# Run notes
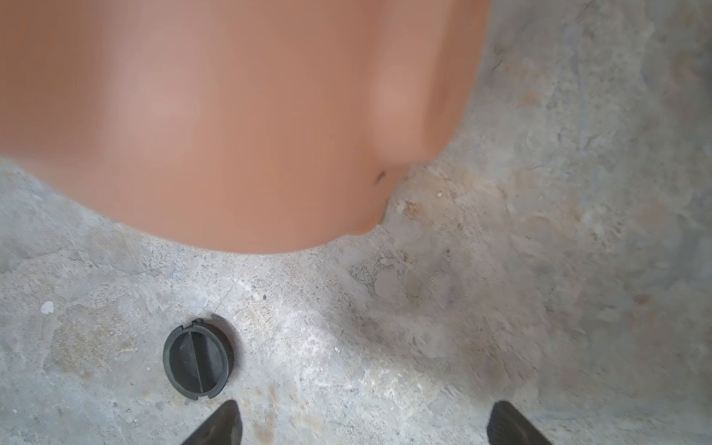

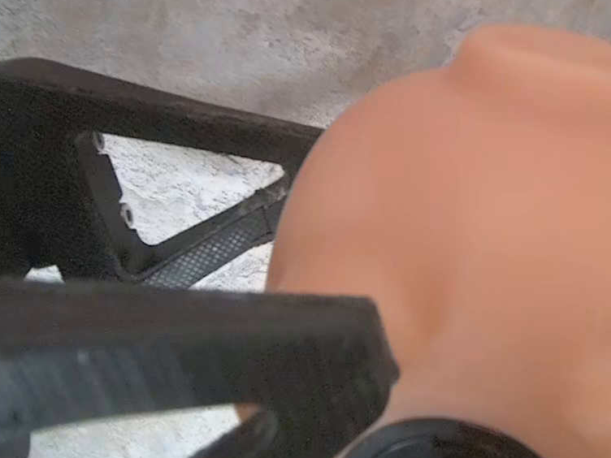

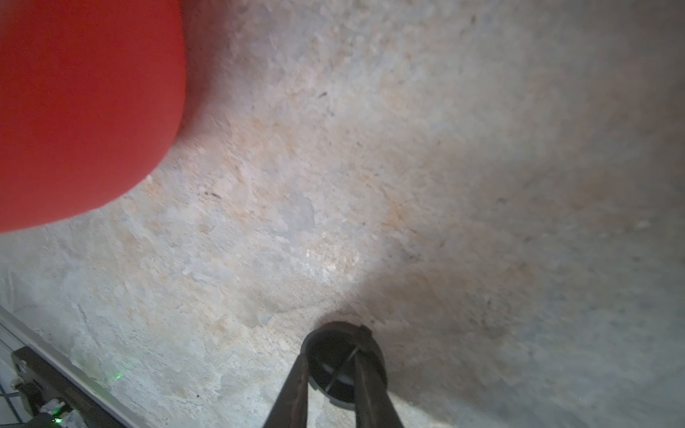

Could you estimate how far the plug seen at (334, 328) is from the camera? Approximately 95mm.
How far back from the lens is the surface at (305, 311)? Approximately 103mm.
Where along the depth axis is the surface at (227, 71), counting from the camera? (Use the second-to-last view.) Approximately 204mm.
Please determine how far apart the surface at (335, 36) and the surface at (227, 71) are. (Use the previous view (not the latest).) Approximately 42mm.
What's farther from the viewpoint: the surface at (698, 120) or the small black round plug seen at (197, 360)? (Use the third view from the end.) The small black round plug seen at (197, 360).
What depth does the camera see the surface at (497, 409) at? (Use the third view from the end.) Approximately 85mm.
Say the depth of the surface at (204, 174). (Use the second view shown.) Approximately 216mm.
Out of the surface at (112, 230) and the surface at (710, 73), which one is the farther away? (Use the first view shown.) The surface at (112, 230).
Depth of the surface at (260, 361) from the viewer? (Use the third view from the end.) Approximately 143mm.
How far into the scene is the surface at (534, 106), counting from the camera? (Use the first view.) Approximately 118mm.
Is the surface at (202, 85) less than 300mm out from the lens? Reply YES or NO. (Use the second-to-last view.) YES.
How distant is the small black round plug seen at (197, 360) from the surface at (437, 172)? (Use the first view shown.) Approximately 139mm.
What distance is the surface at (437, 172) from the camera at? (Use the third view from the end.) Approximately 126mm.
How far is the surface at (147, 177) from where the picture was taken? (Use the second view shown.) Approximately 226mm.
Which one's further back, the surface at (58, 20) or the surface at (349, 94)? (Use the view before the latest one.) The surface at (58, 20).
